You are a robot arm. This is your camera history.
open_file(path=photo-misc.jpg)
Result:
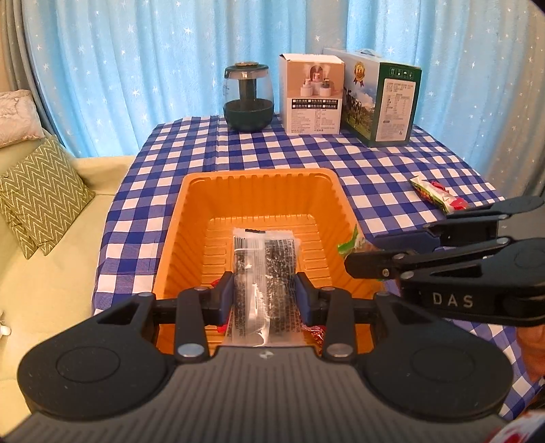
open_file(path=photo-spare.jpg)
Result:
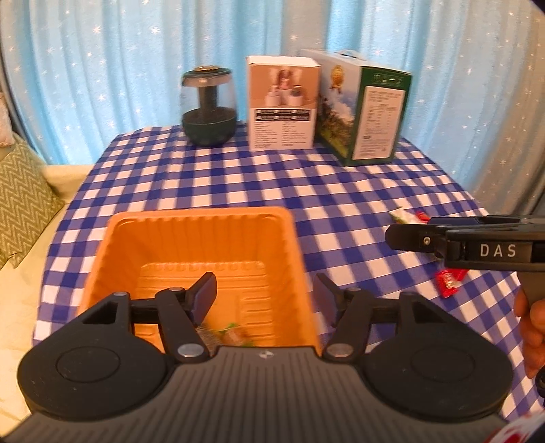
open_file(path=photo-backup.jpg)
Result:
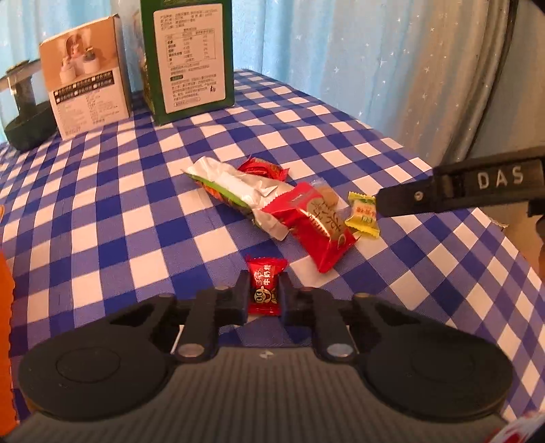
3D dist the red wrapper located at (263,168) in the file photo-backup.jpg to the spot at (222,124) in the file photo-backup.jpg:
12.5 cm.
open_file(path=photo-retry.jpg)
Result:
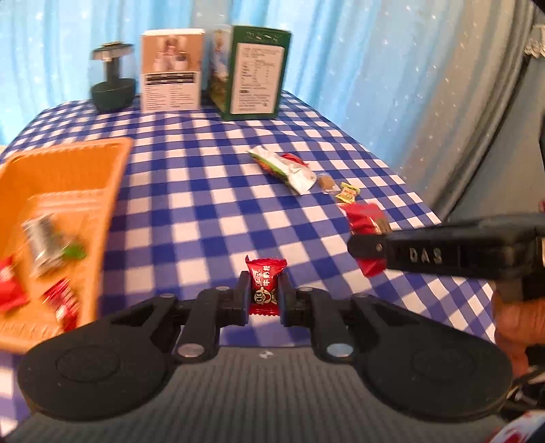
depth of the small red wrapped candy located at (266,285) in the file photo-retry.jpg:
14.4 cm.
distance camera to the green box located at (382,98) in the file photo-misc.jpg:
45.5 cm.
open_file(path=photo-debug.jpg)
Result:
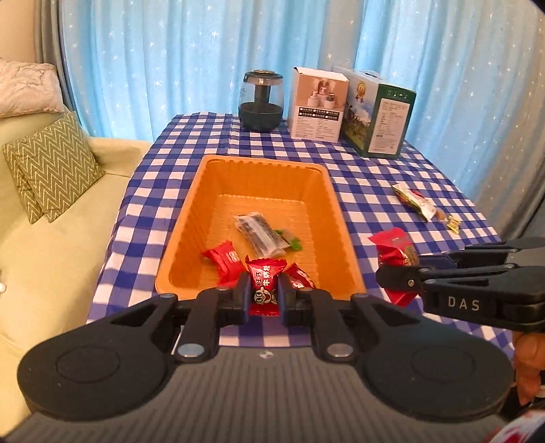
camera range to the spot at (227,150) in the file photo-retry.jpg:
40.9 cm.
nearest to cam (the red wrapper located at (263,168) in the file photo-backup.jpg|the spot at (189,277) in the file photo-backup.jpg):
The spot at (189,277) in the file photo-backup.jpg.
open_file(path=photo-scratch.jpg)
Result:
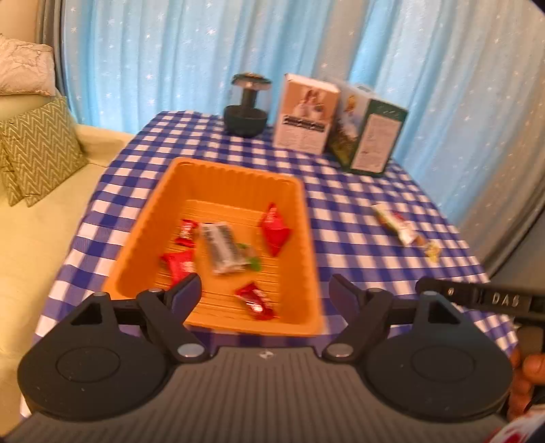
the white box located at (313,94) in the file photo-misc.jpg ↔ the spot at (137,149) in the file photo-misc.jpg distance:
83.1 cm.
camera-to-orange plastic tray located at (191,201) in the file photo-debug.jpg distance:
32.7 cm.
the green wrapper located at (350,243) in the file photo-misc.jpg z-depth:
17.6 cm.
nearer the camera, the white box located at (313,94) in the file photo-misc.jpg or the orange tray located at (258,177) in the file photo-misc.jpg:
The orange tray.
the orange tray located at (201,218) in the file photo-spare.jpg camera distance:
27.5 cm.
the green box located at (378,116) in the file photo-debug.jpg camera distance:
54.3 cm.
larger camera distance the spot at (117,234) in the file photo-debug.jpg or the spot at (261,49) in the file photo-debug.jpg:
The spot at (261,49) in the file photo-debug.jpg.
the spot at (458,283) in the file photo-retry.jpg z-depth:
27.3 cm.
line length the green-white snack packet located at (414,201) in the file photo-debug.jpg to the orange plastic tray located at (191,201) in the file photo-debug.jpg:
42.1 cm.
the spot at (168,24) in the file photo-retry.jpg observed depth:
61.2 cm.
